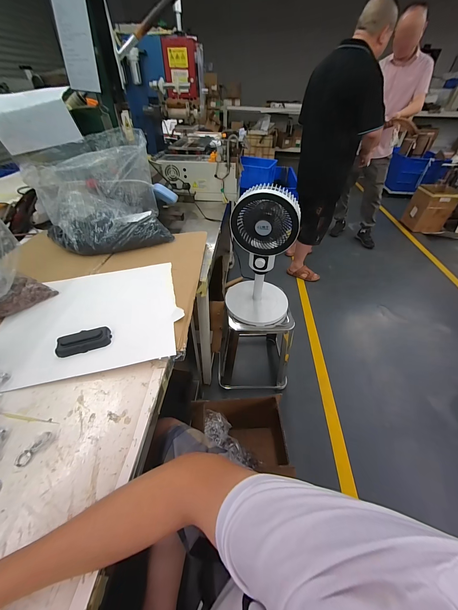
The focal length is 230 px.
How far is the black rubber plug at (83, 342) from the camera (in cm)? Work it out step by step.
Endpoints: (54, 350), (112, 336)
Real span ~ 13.4 cm
Apparent span = sqrt((112 - 54)**2 + (350 - 336)**2) = 60 px
Depth = focal length * real span / apparent span = 230 * 13.4 / 60 = 51.4 cm
